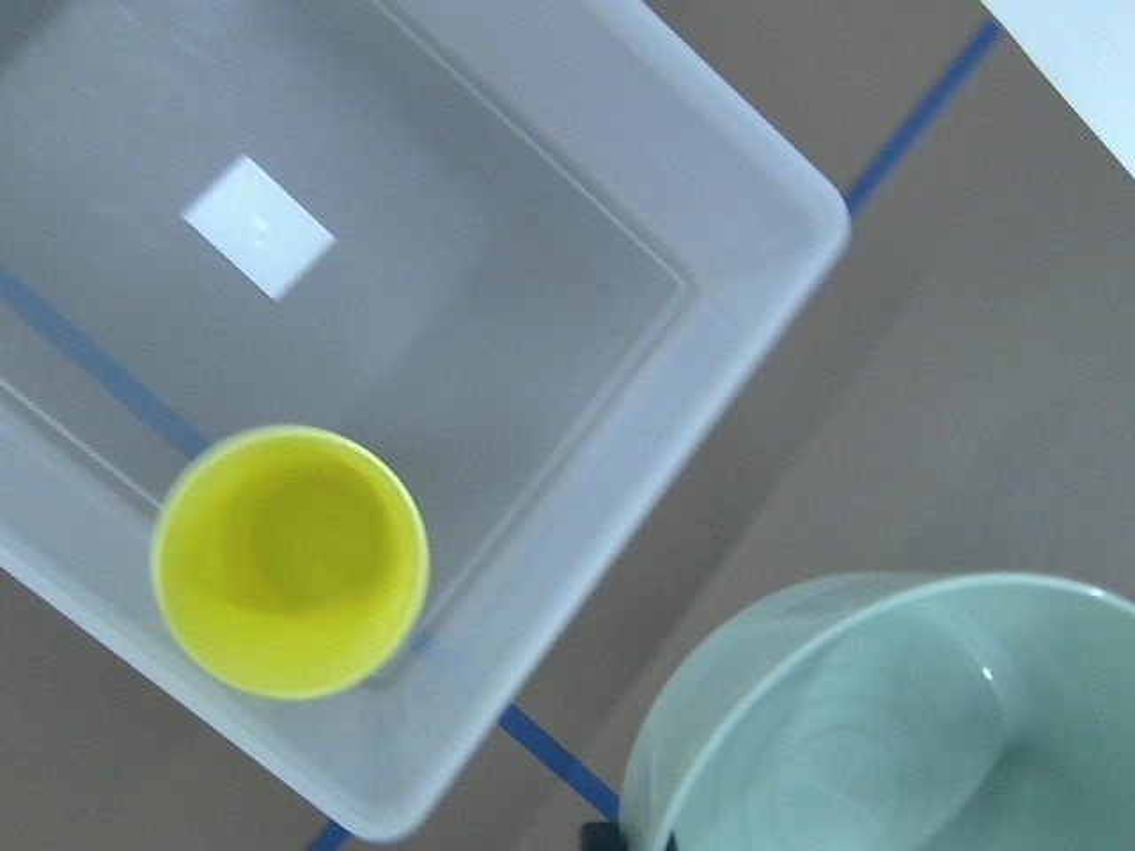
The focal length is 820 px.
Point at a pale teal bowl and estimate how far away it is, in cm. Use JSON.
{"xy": [869, 710], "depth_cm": 20.5}
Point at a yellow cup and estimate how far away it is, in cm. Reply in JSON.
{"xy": [289, 557], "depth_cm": 31.7}
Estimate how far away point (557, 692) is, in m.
0.340
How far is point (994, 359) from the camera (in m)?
0.393
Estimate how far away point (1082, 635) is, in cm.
18.2
